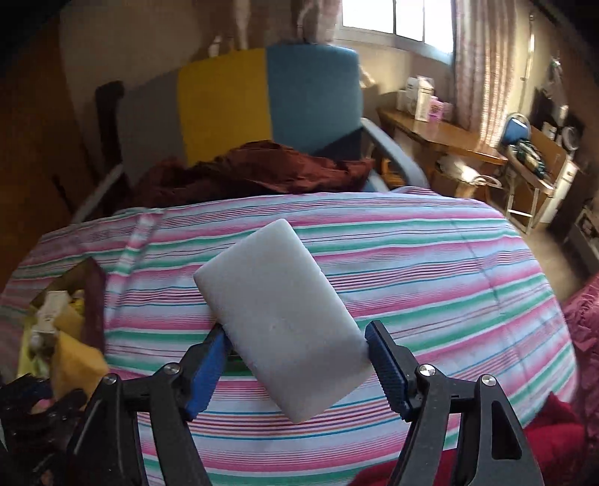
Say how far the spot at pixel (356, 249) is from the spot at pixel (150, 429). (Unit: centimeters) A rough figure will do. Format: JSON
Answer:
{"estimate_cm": 39}
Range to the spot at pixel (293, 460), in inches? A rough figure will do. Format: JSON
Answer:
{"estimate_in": 7}
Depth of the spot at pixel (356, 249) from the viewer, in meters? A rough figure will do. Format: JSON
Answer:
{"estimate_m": 0.36}
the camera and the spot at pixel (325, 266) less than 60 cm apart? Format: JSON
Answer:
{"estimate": true}
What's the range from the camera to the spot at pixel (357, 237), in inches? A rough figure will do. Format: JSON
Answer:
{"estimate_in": 15}
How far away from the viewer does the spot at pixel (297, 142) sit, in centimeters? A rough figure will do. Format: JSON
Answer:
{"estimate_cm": 82}
